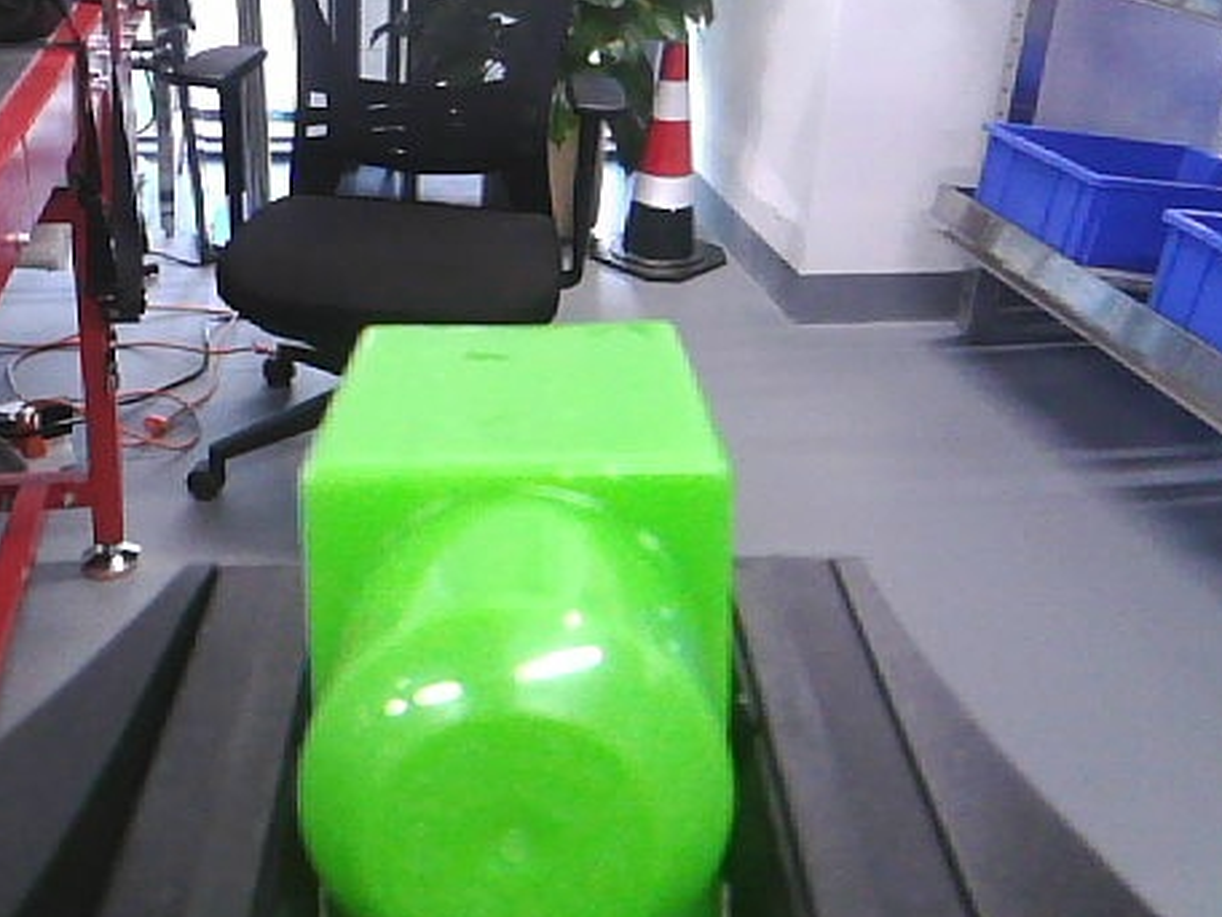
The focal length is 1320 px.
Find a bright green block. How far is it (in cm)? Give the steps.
Position in the image: (507, 462)
Edge pixels: (309, 647), (735, 647)
Apparent size = 735 - 309 = 426 px
Physical size: about 3.0 cm
Distance from the camera = focal length * physical size / apparent size = 1320 * 3.0 / 426 = 9.3 cm
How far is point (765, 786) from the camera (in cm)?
8.5
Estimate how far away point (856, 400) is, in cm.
275.8
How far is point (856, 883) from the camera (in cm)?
7.5
